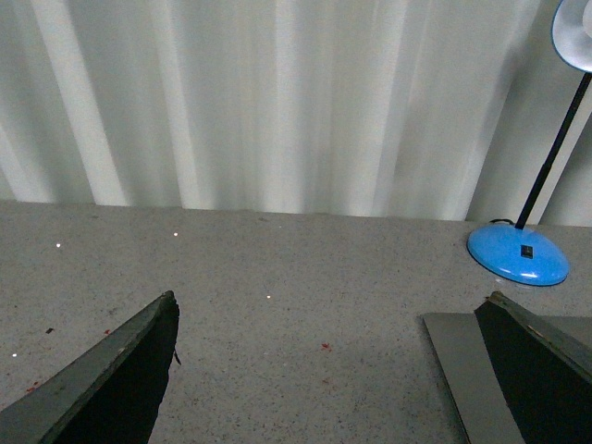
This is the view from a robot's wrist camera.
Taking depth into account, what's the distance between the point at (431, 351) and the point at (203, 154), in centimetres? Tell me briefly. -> Measured point to point, the point at (431, 351) and the point at (203, 154) are 42.7 centimetres apart.
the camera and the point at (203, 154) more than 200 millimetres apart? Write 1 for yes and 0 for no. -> 1
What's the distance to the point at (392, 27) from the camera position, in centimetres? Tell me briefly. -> Looking through the camera, the point at (392, 27) is about 47.5 centimetres away.
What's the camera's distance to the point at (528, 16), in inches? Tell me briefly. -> Along the camera's viewing axis, the point at (528, 16) is 18.8 inches out.
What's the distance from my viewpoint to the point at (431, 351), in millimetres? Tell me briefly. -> The range from the camera to the point at (431, 351) is 397 millimetres.
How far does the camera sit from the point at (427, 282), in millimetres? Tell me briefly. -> In camera coordinates, the point at (427, 282) has a depth of 496 millimetres.
